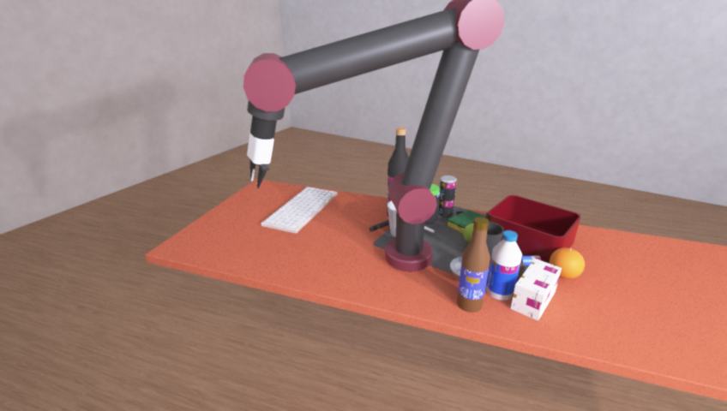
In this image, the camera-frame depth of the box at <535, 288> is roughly 0.9 meters.
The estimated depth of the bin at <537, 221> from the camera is 1.2 meters.
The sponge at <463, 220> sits 1.3 meters from the camera.
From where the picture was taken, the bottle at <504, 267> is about 0.9 meters away.
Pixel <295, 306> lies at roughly 2.1 meters from the camera.
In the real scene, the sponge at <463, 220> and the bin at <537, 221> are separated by 0.2 meters, point to point.
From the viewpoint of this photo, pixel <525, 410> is 1.6 meters away.
